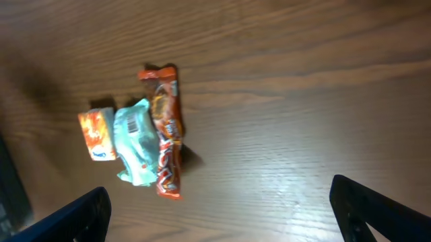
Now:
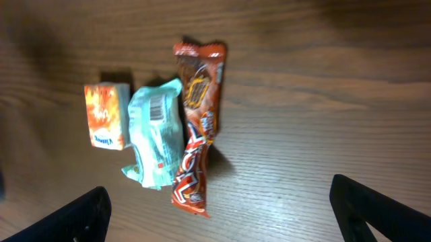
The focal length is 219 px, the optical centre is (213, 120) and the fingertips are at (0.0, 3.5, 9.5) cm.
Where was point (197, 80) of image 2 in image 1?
[158, 97]
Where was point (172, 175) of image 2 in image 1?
[155, 173]
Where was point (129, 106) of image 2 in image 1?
[114, 124]
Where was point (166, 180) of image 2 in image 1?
[151, 177]
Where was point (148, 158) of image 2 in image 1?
[133, 162]
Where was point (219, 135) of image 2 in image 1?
[186, 135]
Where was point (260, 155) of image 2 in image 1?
[219, 146]
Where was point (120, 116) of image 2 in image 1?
[108, 133]
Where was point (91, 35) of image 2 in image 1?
[77, 73]
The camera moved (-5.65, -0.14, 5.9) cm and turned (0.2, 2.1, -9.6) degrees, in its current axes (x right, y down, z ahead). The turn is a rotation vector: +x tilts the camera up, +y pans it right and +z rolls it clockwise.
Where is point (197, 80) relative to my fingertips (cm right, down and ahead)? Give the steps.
Match in image 1: (158, 97)
Lens distortion: small
With the camera's turn undone = (158, 97) rotated by (-0.2, -2.1, 9.6) degrees = (154, 88)
Parallax in x = 154 - 197 = -43 px
Pixels from centre = 154 - 213 = -59 px
Depth = (focal length * move right - pixels from centre * move ahead) / parallax = (219 * (-5.65) - (-59) * 5.9) / (-43) = (-1237.35 - (-348.1)) / (-43) = -889.25 / (-43) = 20.7 cm
Right of the camera = (x - centre x) * depth / focal length = (197 - 213) * 20.7 / 219 = -1.5 cm
Down from the camera = (y - centre y) * depth / focal length = (80 - 120) * 20.7 / 219 = -3.8 cm
From the fingertips = (right, down, depth) - fingertips = (-1.5, -3.8, 20.7) - (0.0, 3.5, 9.5) = (-1.5, -7.3, 11.2) cm
Would closing now pinch that exact spot? no
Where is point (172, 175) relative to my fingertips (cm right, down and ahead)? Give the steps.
Match in image 1: (155, 173)
Lens distortion: small
With the camera's turn undone = (155, 173) rotated by (-0.2, -2.1, 9.6) degrees = (138, 163)
Parallax in x = 138 - 172 = -34 px
Pixels from centre = 138 - 213 = -75 px
Depth = (focal length * move right - pixels from centre * move ahead) / parallax = (219 * (-5.65) - (-75) * 5.9) / (-34) = (-1237.35 - (-442.5)) / (-34) = -794.85 / (-34) = 23.4 cm
Right of the camera = (x - centre x) * depth / focal length = (172 - 213) * 23.4 / 219 = -4.4 cm
Down from the camera = (y - centre y) * depth / focal length = (175 - 120) * 23.4 / 219 = 5.9 cm
From the fingertips = (right, down, depth) - fingertips = (-4.4, 5.9, 23.4) - (0.0, 3.5, 9.5) = (-4.4, 2.4, 13.9) cm
Would closing now pinch that exact spot? no
